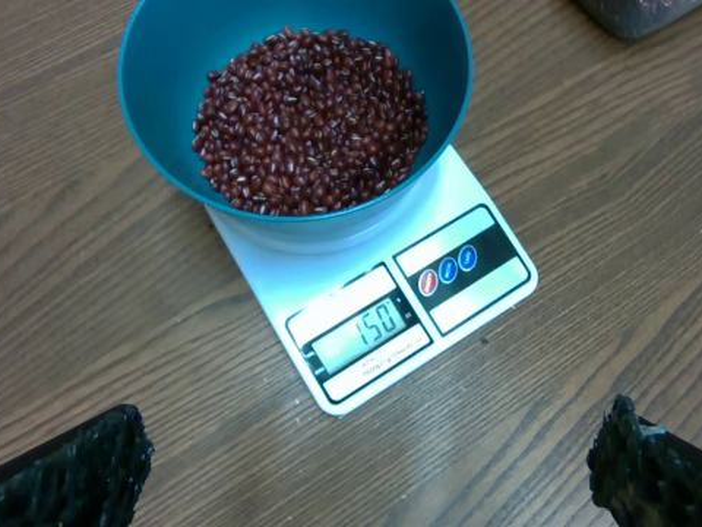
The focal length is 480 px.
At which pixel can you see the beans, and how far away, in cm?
(307, 119), 27.2 cm

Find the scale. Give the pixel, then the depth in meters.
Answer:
[481, 220], 0.288 meters

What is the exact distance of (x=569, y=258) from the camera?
0.984 feet

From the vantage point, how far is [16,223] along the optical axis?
0.318 metres

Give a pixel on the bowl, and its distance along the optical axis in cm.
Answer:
(145,88), 24.0 cm

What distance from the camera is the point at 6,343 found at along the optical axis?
29.5 cm

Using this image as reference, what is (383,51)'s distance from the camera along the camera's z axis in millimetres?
286

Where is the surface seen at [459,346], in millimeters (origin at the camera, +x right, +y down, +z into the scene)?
(67, 50, 286)

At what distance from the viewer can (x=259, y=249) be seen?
0.285m

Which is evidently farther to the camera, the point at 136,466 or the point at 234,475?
the point at 234,475

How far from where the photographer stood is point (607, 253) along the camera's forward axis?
30.0 centimetres

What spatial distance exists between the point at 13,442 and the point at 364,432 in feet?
0.651

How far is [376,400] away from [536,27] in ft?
0.983

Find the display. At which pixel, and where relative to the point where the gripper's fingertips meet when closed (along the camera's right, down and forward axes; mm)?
[376, 325], offset (10, 2, 180)

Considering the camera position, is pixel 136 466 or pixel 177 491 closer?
pixel 136 466

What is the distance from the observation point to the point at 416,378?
0.924 ft

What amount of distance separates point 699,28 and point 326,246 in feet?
1.120

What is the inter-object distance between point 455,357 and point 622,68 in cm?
25.3

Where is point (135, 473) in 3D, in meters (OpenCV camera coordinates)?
(-0.042, 0.041, 0.095)

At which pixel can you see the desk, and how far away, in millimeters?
(28,322), 298 millimeters

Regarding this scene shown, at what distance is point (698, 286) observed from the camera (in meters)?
0.293

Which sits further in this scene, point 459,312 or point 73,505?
point 459,312
